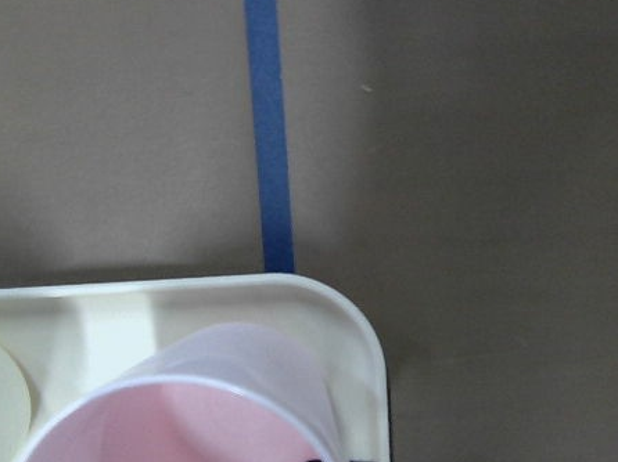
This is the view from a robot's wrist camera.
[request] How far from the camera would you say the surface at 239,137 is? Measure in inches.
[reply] 8.1 in
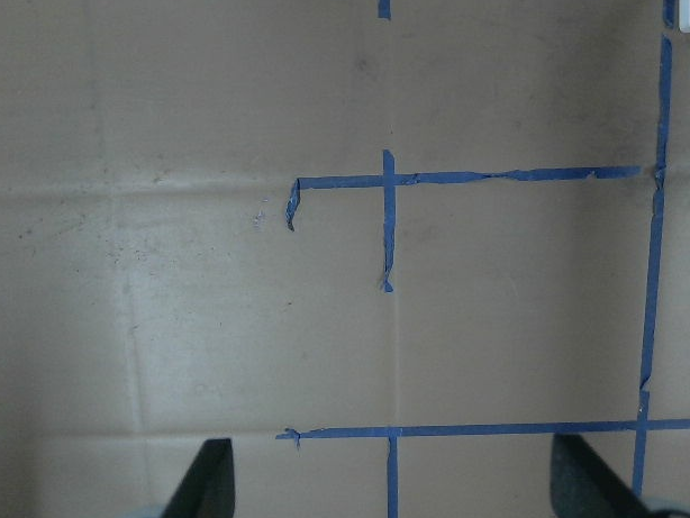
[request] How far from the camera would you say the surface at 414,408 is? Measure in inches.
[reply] 19.7 in
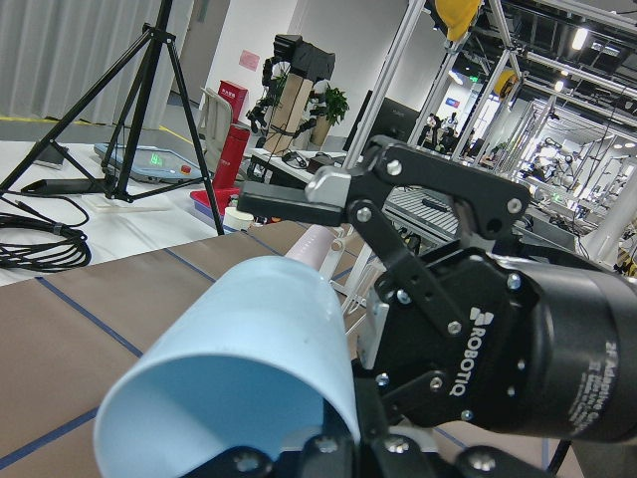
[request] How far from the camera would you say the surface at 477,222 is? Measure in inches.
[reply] 6.9 in
